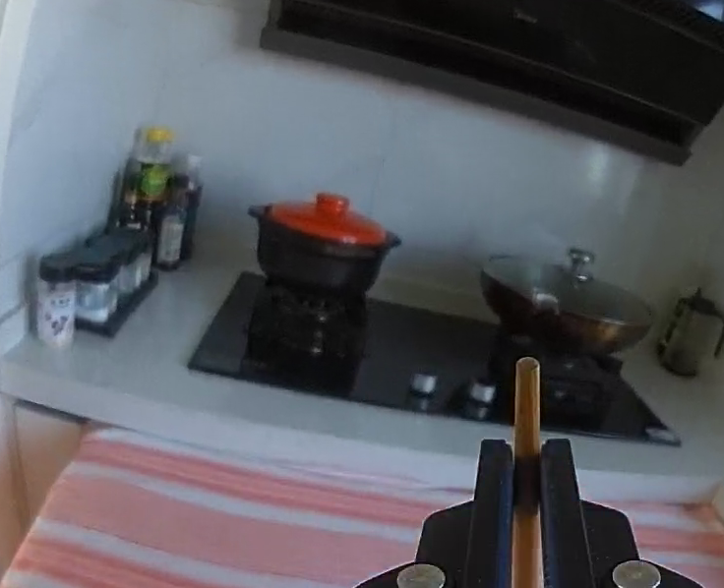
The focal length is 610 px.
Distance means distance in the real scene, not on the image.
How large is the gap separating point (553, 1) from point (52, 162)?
0.831m

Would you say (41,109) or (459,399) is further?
(459,399)

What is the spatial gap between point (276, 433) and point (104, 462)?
214 millimetres

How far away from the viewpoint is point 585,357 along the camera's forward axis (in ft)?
3.105

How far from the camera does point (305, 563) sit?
569 millimetres

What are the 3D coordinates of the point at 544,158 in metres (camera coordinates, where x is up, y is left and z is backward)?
(0.284, -0.371, -1.201)

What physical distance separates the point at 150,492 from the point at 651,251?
1137 mm

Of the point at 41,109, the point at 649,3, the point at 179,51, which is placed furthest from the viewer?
the point at 179,51

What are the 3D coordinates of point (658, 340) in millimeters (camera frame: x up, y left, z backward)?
(-110, -687, -1295)

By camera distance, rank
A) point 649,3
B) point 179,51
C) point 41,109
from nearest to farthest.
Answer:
1. point 41,109
2. point 649,3
3. point 179,51

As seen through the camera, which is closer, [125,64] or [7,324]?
[7,324]

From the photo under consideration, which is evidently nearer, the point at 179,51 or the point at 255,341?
the point at 255,341

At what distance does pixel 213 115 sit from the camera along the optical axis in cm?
116.6

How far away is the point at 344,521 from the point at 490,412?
30.6 cm

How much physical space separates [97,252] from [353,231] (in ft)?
1.292

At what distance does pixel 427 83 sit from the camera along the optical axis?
107.9cm

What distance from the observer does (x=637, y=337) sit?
3.064ft

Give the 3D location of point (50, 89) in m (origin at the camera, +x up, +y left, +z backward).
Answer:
(0.254, 0.419, -0.685)

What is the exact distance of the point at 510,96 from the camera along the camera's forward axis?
1074 mm

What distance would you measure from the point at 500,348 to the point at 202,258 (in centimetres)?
63.0

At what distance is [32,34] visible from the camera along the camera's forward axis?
0.586 m

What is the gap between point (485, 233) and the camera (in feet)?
4.098

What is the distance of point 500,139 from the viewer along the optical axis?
119.1 centimetres
